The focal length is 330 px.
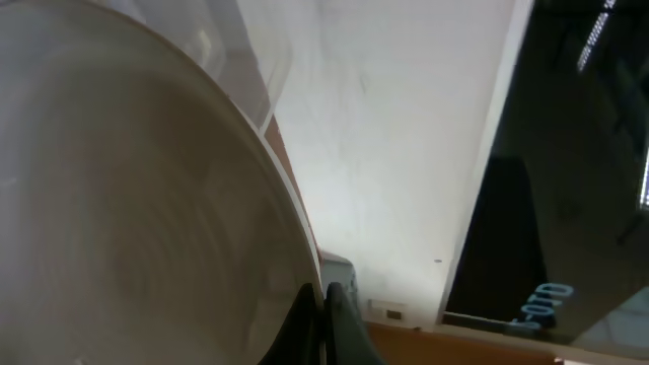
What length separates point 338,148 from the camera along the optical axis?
63.5 cm

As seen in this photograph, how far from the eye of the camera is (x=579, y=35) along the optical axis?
0.431 meters

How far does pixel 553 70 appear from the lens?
1.527 ft

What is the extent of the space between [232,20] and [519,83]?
42.4 centimetres

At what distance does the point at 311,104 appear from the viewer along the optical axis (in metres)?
0.572

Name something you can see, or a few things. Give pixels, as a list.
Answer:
- plate [123, 204]

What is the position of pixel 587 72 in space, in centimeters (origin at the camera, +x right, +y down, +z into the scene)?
(36.9, -15.6, 46.0)

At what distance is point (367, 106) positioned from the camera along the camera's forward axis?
0.547 metres

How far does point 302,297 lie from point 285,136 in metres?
0.582

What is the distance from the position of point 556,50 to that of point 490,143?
157 mm

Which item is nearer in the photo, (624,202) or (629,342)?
(624,202)

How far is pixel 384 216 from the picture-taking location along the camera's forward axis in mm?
766

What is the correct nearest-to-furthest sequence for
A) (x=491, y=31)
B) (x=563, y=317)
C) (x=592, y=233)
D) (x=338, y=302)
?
(x=338, y=302)
(x=491, y=31)
(x=592, y=233)
(x=563, y=317)

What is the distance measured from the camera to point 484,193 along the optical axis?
65.8 centimetres

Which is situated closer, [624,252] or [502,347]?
[624,252]

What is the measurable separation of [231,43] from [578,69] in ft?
1.601

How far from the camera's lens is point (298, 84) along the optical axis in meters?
0.548

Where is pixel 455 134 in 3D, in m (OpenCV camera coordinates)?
(0.215, -0.081, 0.545)
